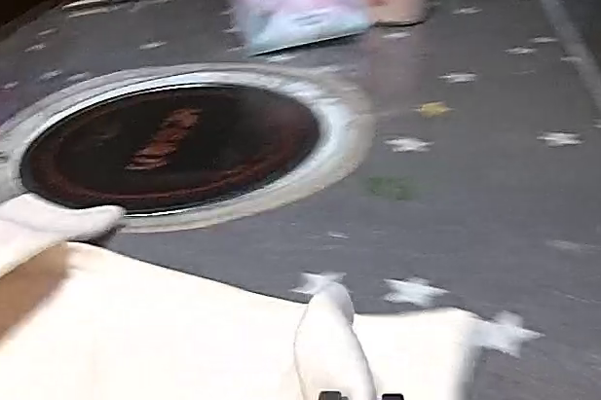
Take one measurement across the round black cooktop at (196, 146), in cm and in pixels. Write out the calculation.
Real size ≈ 22.8 cm
Edge pixels: (21, 166), (320, 133)
Size in pixels = √((320 − 21)² + (166 − 133)²) = 301 px
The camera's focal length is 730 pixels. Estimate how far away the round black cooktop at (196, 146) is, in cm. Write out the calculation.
Depth = focal length × real size ÷ size in pixels = 730 × 22.8 ÷ 301 = 55.3 cm
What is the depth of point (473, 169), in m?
0.474
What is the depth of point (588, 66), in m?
0.673
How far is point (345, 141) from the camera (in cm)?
51.7
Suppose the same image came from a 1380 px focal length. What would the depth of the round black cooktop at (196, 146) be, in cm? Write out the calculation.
Depth = focal length × real size ÷ size in pixels = 1380 × 22.8 ÷ 301 = 104.5 cm
